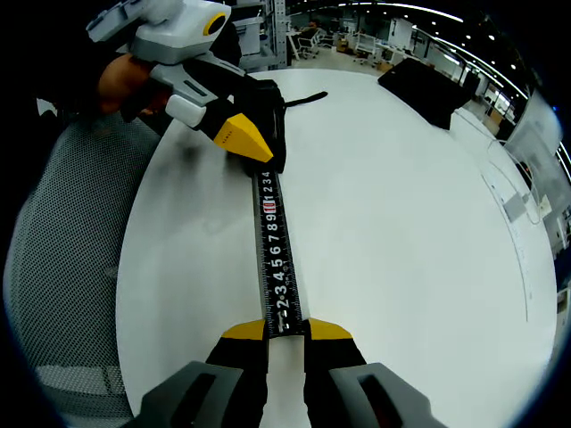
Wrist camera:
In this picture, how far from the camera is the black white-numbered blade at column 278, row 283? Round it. Approximately 12 centimeters.
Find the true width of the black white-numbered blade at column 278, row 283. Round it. Maybe 2 centimeters.
